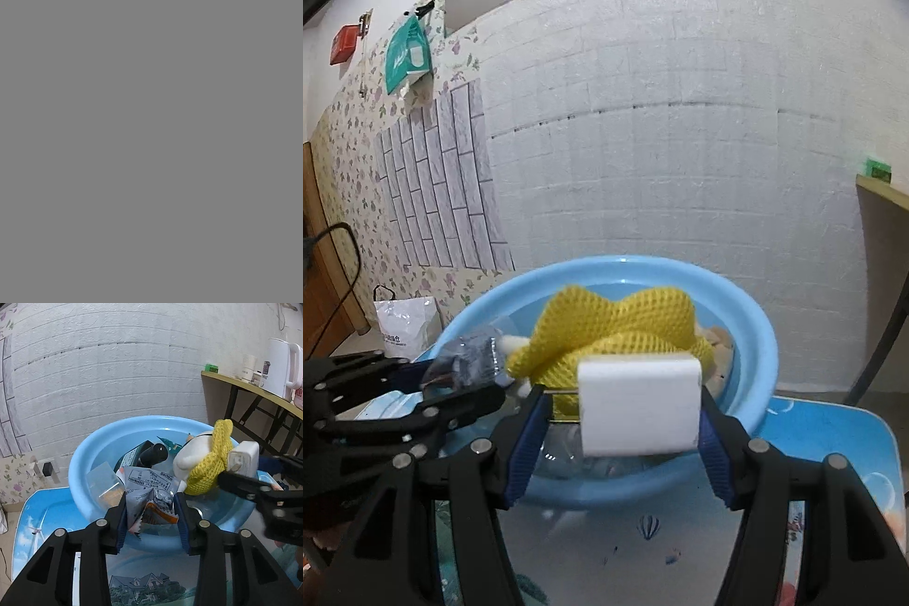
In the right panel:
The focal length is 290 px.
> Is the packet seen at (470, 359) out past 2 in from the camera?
Yep
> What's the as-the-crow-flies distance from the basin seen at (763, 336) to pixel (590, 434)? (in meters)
About 0.132 m
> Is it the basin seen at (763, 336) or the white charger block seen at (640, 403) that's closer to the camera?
The white charger block
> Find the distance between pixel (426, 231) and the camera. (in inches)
About 34.6 in
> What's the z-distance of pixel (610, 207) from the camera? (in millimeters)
About 641 mm
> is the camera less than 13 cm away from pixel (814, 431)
Nope
